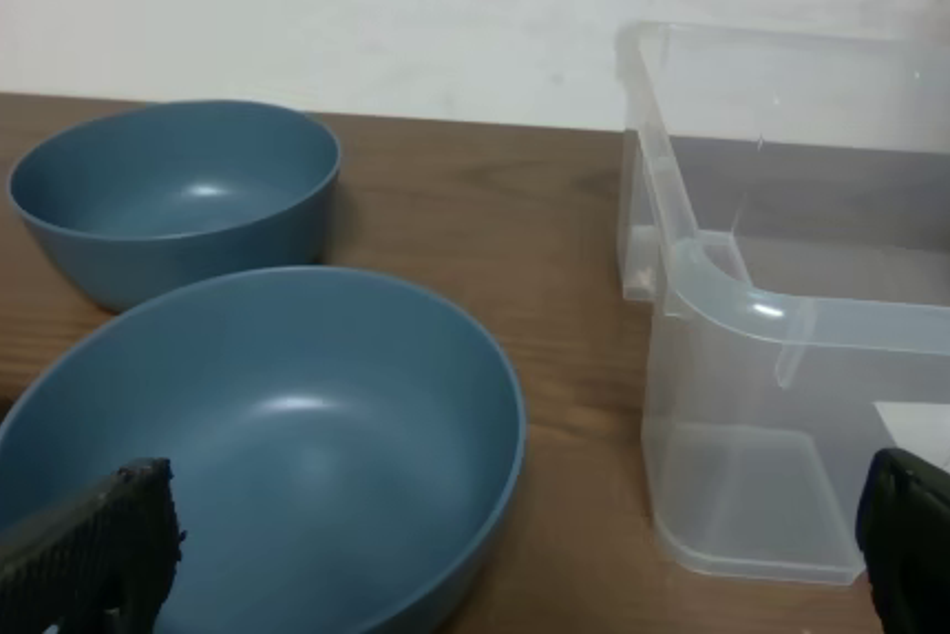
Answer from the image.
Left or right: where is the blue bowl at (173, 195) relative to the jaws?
left
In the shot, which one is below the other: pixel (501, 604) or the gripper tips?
pixel (501, 604)
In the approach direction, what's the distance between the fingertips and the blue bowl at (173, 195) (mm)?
354 mm
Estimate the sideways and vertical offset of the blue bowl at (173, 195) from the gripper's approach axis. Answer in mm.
214 mm left / 106 mm down
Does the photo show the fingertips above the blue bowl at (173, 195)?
no
